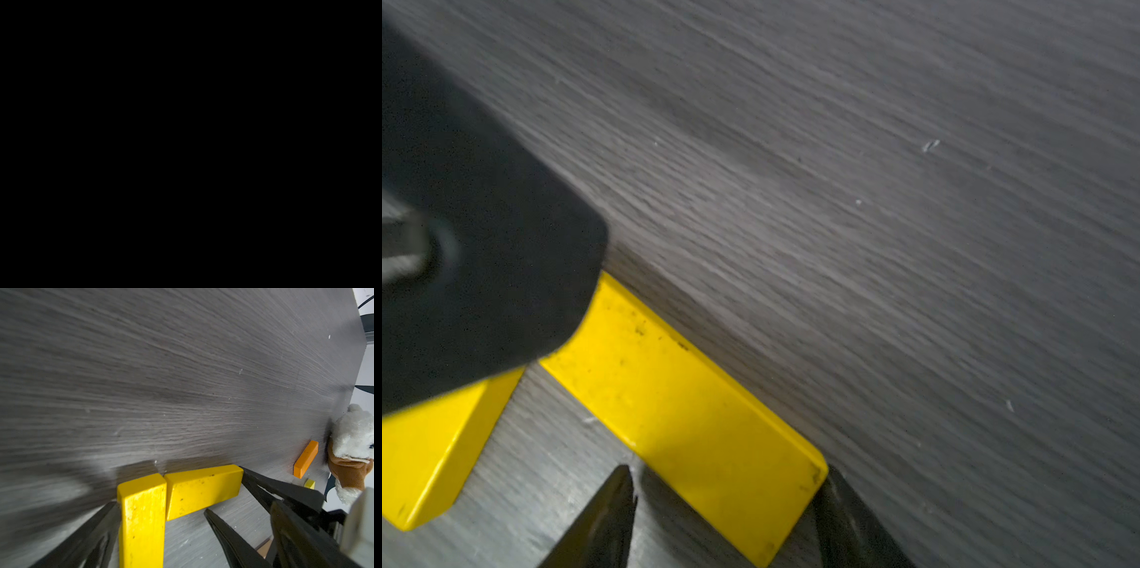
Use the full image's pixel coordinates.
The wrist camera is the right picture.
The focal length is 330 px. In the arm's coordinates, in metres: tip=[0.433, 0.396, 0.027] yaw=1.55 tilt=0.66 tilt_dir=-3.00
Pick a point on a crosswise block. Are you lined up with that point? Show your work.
Crosswise block: at (699, 418)
Going straight down, the gripper lands at: (735, 480)
Error right in the image ≈ -0.008 m
Error up in the image ≈ 0.017 m
Image right, in the arm's axes = (cos(yaw), sin(yaw)) = (cos(1.55), sin(1.55)) = (0.021, 1.000)
Image up, in the arm's axes = (-sin(yaw), cos(yaw)) = (-1.000, 0.021)
Move = error right * image right + error up * image up = -0.008 * (0.021, 1.000) + 0.017 * (-1.000, 0.021) = (-0.017, -0.008) m
New position = tip + move = (0.433, 0.396) + (-0.017, -0.008) = (0.416, 0.388) m
Length of the move = sqrt((-0.017)^2 + (-0.008)^2) = 0.019 m
Lined up (within 0.02 m)? 0.019 < 0.02, so yes
